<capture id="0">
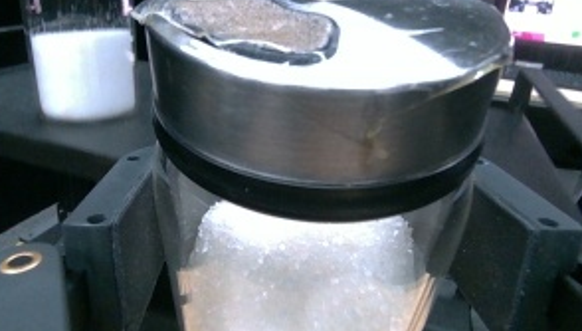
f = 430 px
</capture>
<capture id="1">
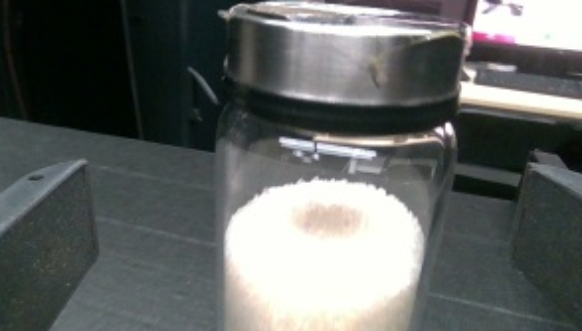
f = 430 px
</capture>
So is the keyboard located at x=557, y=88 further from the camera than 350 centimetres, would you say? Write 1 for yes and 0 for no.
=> 0
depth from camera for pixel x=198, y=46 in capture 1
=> 169.9 centimetres
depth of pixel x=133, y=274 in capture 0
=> 7.6 centimetres
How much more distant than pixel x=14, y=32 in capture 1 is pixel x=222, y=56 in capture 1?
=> 76.6 centimetres
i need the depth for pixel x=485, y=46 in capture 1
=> 171.9 centimetres
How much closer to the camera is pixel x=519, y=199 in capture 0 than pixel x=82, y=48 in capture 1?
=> 104.9 centimetres
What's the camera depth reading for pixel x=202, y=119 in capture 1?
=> 180.1 centimetres
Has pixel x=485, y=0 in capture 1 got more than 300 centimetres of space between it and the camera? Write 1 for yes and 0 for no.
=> 0
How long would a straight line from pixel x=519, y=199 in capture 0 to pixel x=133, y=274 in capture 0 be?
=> 7.0 centimetres
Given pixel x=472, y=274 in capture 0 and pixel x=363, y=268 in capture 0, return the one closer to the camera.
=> Pixel x=363, y=268 in capture 0
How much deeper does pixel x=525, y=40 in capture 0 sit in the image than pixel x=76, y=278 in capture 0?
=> 165.7 centimetres
